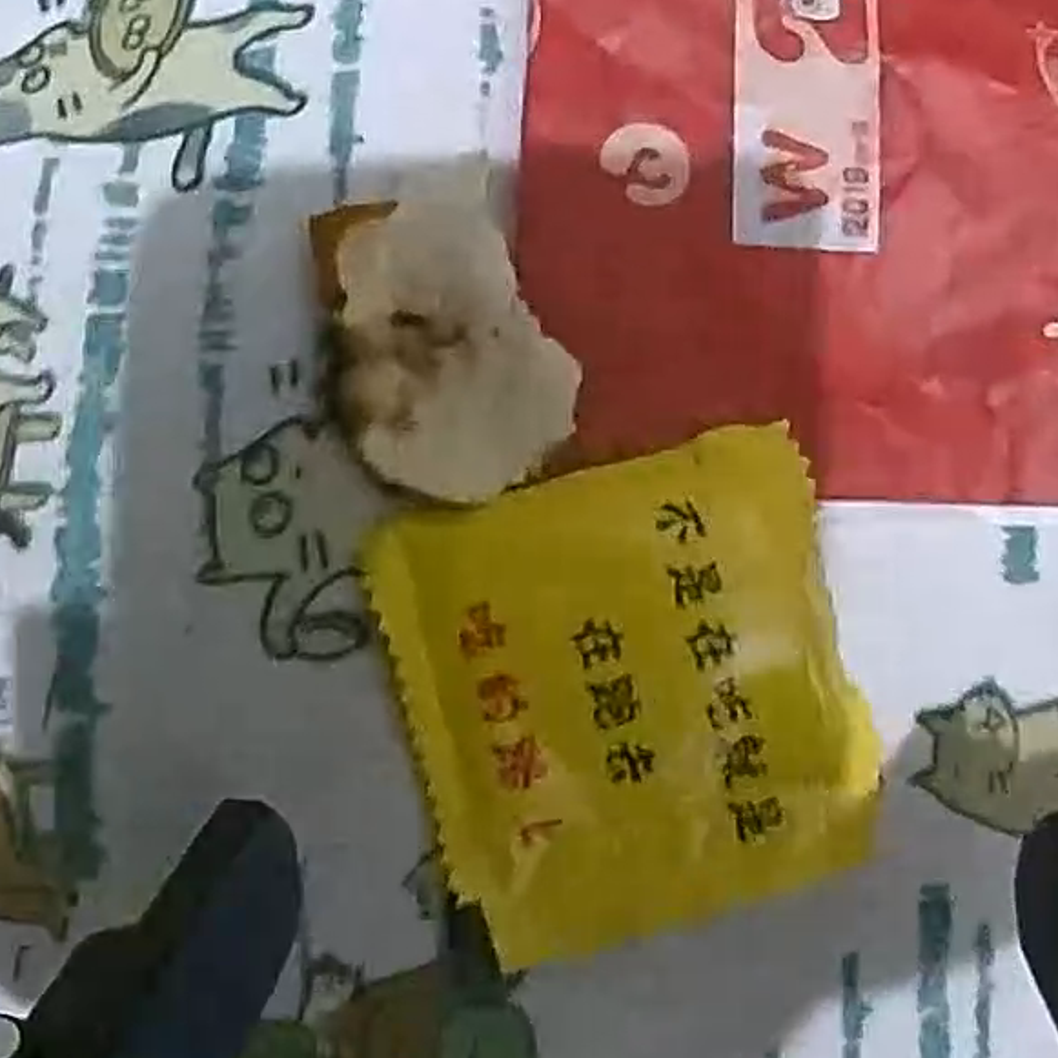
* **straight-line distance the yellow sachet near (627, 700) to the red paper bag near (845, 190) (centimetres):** 7.6
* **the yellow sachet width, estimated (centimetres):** 5.6
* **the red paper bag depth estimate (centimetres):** 15.1
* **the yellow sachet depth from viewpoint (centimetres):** 13.8
